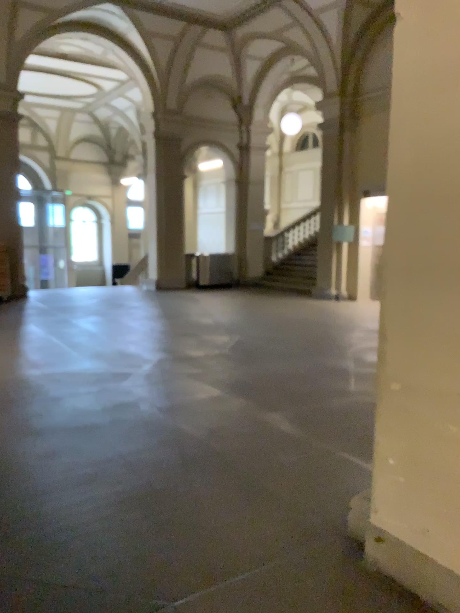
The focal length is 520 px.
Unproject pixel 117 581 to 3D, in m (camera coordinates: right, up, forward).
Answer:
(-0.51, -1.24, 2.33)

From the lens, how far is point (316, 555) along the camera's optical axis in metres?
2.53

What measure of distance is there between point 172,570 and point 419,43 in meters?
2.52

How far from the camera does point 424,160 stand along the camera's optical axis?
6.78 ft

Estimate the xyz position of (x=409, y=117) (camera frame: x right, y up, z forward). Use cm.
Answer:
(73, 77, 212)

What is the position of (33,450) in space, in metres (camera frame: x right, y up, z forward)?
(-1.41, -1.04, 3.70)

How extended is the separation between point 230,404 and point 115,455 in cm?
135

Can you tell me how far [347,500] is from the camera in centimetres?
303

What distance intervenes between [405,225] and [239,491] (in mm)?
1891

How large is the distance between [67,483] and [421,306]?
2.37 m

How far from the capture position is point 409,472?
223 cm

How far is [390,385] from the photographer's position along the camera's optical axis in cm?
229

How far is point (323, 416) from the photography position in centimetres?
443

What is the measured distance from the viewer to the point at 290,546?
2602mm

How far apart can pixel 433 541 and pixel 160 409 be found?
2817 mm

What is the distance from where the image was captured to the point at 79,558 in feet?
8.16

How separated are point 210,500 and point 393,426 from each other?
1.27m

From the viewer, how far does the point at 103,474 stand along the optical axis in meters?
3.34
